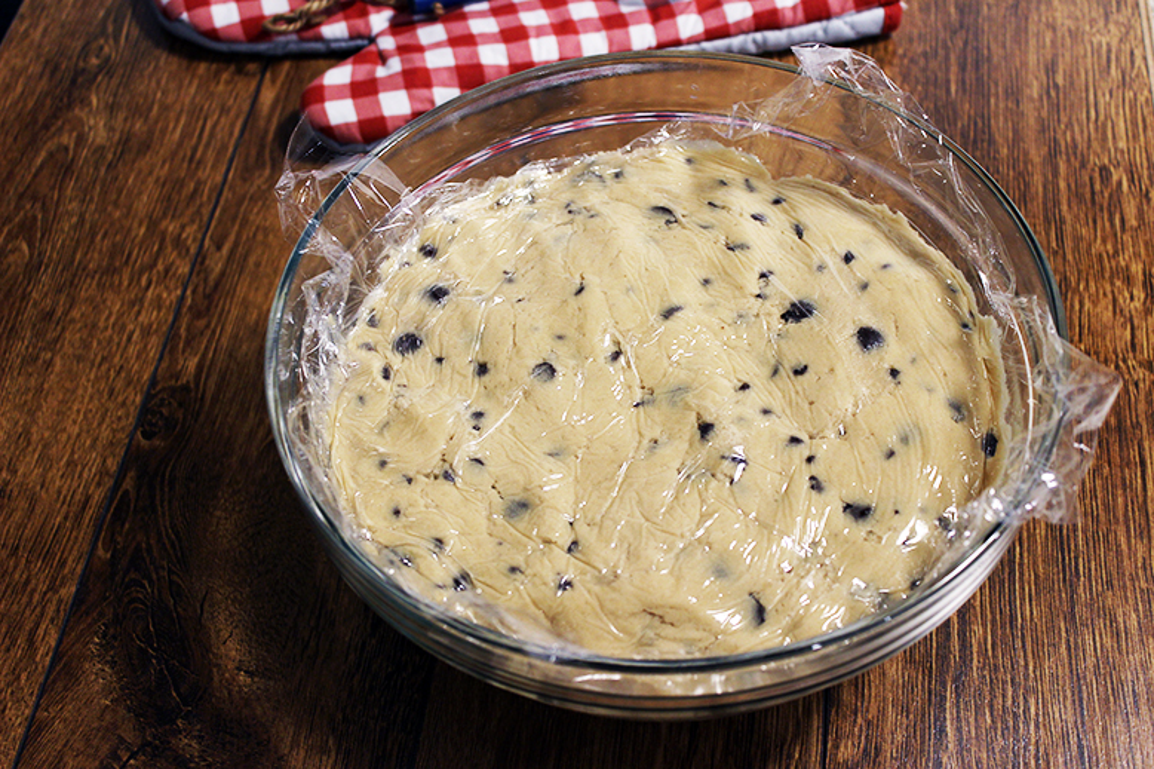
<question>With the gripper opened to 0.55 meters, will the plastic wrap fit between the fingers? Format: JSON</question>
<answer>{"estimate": true}</answer>
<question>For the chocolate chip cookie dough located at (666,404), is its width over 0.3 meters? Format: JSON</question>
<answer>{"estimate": false}</answer>
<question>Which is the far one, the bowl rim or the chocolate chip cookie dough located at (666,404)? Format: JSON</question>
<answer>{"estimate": "chocolate chip cookie dough"}</answer>
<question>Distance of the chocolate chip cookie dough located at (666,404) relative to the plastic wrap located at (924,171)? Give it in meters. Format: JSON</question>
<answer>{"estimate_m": 0.138}</answer>
